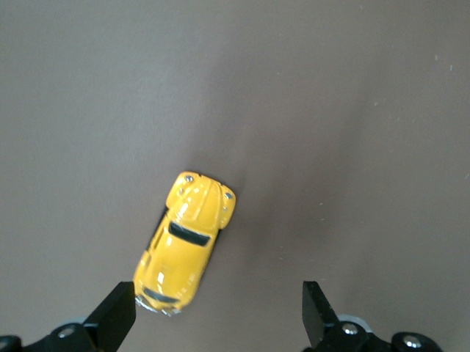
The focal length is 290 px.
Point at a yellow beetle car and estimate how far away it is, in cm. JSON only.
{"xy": [200, 204], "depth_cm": 19.6}
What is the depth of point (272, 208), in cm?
22.9
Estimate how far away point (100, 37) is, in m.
0.199
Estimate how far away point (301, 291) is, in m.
0.241
